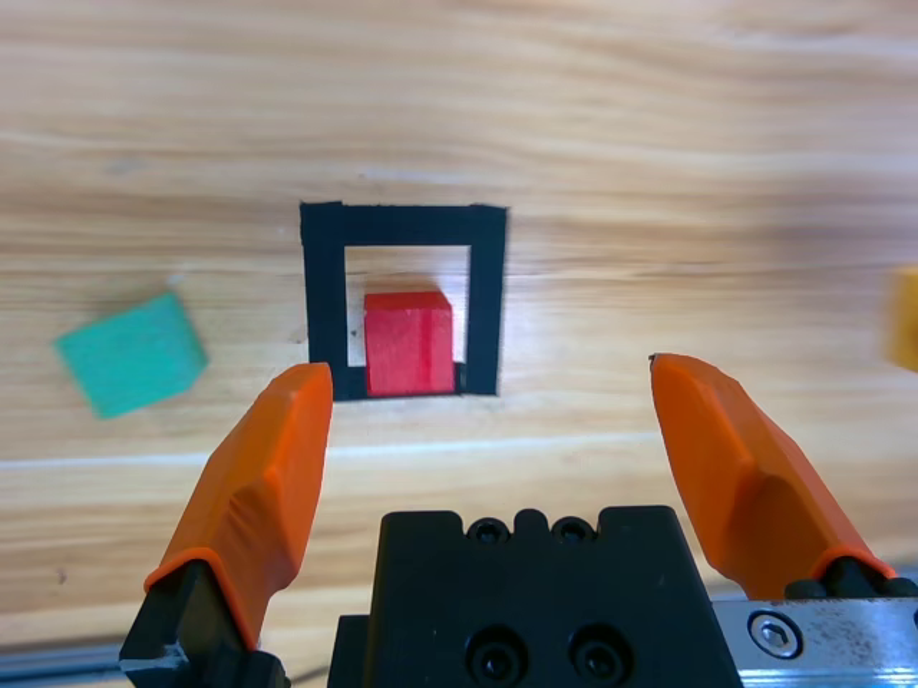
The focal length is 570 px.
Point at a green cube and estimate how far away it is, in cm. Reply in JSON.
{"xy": [138, 357], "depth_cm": 23.8}
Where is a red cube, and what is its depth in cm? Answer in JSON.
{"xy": [406, 326], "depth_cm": 25.0}
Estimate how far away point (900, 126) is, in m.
0.305
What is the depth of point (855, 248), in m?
0.323
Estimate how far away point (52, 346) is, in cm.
27.0
